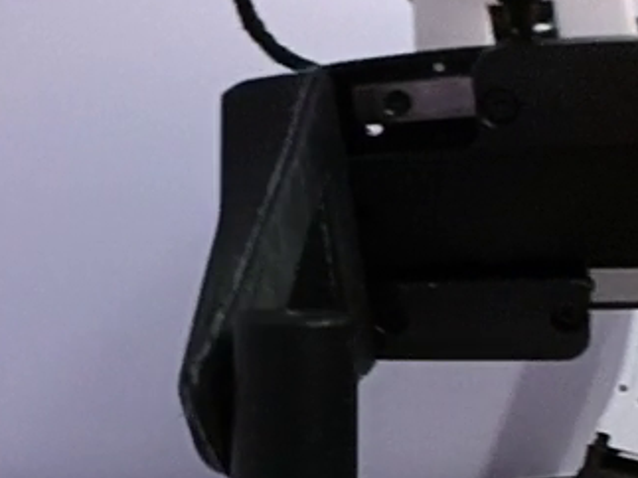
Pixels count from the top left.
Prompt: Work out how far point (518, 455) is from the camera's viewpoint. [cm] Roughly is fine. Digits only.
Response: 67

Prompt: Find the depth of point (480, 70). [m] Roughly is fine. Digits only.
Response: 0.12

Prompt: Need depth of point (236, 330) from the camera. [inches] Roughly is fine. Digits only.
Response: 3

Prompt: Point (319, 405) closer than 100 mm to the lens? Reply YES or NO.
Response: YES

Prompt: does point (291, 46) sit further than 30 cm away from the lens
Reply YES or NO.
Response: YES

